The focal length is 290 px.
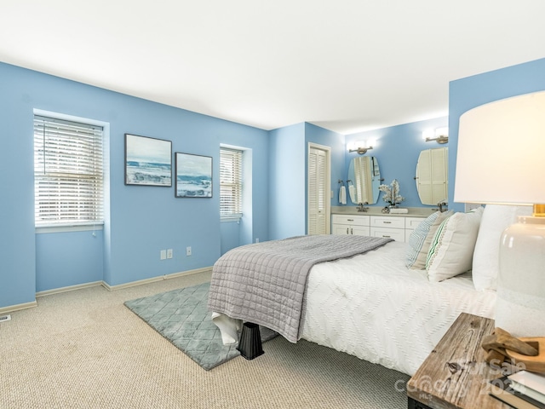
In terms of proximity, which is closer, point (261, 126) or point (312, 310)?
point (312, 310)

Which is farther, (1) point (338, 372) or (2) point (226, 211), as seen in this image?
(2) point (226, 211)

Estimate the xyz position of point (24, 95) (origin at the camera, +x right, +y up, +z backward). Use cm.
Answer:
(-250, 109, -290)

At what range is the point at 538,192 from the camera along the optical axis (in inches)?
26.9

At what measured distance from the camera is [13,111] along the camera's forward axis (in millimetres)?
2838

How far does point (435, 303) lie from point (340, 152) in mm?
4616

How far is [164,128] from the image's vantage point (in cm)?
401

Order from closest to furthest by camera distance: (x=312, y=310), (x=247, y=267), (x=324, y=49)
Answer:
(x=312, y=310)
(x=247, y=267)
(x=324, y=49)

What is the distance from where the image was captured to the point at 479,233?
1.44 meters

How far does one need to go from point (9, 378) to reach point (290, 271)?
6.03ft

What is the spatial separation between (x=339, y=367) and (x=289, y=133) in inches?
155

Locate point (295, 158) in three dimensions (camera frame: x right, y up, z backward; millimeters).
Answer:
(404, 786, -4969)

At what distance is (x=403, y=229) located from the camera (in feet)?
14.6

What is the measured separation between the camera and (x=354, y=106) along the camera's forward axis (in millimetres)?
4059

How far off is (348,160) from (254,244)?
12.7 feet

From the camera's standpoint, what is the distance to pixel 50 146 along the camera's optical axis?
3.31m

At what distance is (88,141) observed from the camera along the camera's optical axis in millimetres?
3592

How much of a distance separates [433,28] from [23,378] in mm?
3726

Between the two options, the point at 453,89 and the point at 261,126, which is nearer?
the point at 453,89

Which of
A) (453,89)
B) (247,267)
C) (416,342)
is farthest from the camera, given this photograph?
(453,89)

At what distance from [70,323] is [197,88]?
274cm

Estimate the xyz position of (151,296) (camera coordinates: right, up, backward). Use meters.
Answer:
(-1.38, -1.04, -3.28)

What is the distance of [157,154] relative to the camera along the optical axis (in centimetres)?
392
